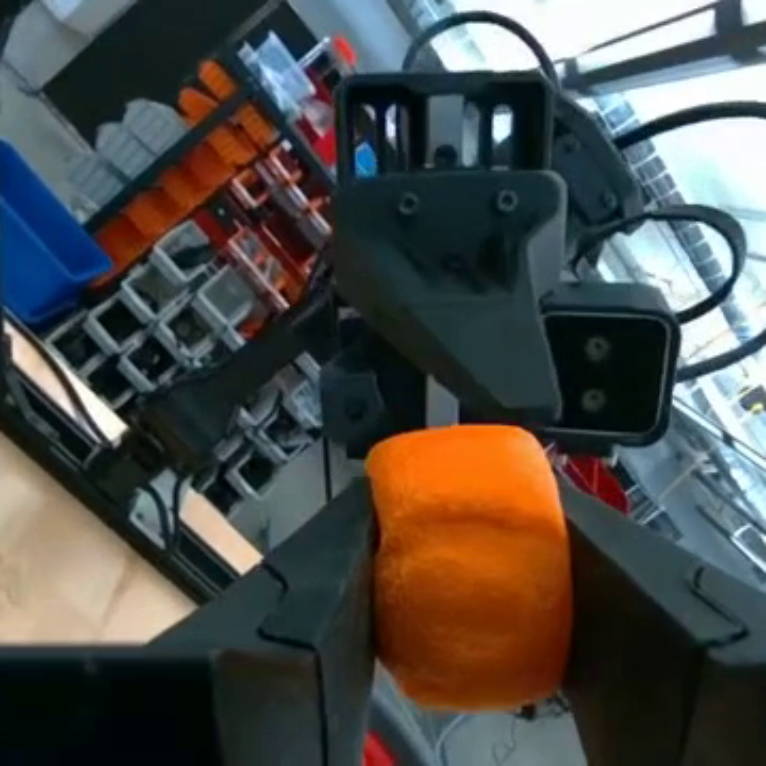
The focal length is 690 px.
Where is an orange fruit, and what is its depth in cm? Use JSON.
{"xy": [471, 558], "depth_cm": 8.5}
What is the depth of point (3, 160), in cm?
242.0
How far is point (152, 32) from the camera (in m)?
4.488
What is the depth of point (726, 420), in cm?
534.0
